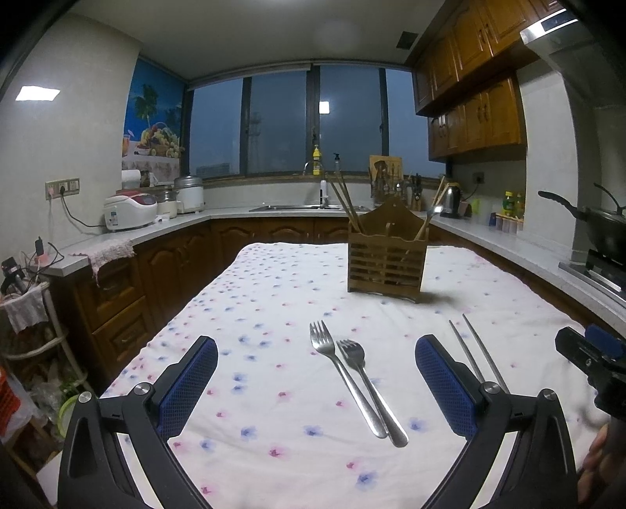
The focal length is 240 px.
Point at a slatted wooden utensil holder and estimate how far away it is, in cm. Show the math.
Location: (385, 260)
Edges: (348, 240), (426, 251)
Size in the image = sqrt((426 - 348)^2 + (251 - 240)^2) = 79 px
Physical size ≈ 14.4 cm
Depth = focal length * physical size / size in the image = 240 * 14.4 / 79 = 43.7 cm
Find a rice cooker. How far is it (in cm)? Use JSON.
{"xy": [190, 188], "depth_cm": 160.8}
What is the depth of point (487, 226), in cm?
117.3
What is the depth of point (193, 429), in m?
0.165
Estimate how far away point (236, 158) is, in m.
2.057
